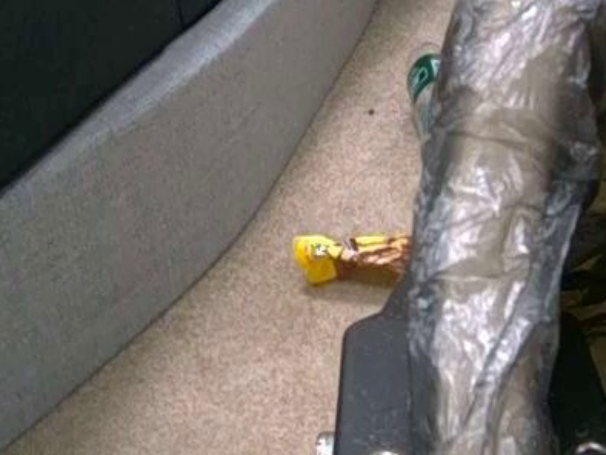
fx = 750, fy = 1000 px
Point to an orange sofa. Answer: Orange sofa not found
Locate a yellow snack wrapper and estimate the distance from the camera (centimeters). Answer: x=354, y=254, 74.9 centimeters
what is distance of the spot at x=299, y=20 to the camera
Give it in centimeters. Leave out the unit. Answer: 86.9
